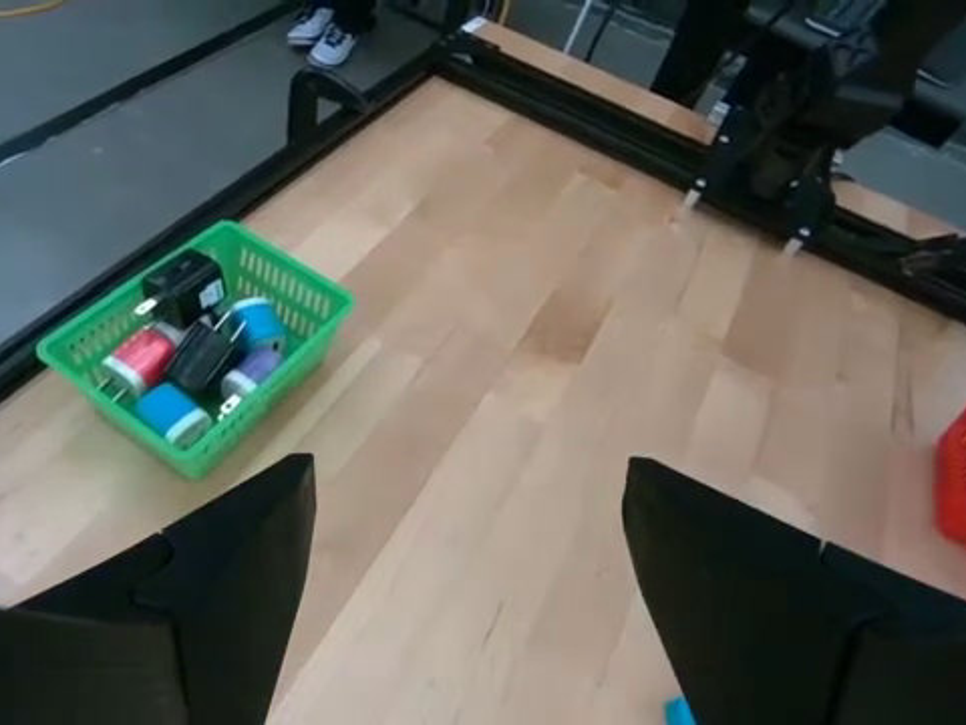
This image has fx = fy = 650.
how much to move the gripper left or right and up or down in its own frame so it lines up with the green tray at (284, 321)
Left: 9.6cm, down: 6.8cm
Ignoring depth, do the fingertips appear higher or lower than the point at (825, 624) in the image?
Higher
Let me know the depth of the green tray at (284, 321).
45.4cm
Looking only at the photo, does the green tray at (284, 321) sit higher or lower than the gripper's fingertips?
Higher
